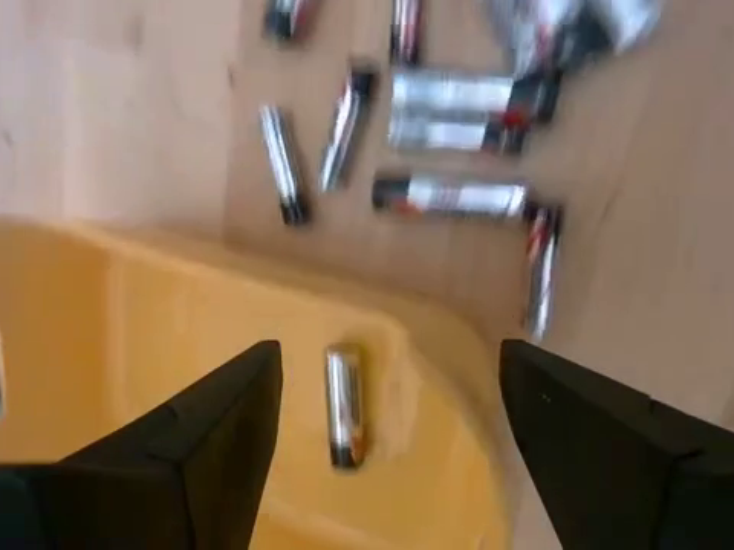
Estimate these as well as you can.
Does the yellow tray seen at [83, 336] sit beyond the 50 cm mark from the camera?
No.
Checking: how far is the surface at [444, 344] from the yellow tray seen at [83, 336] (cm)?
17 cm.
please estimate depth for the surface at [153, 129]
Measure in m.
0.21 m.
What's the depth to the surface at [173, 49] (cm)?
20 cm.
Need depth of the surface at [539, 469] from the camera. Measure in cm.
9 cm.
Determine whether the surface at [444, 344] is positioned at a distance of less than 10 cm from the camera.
No.
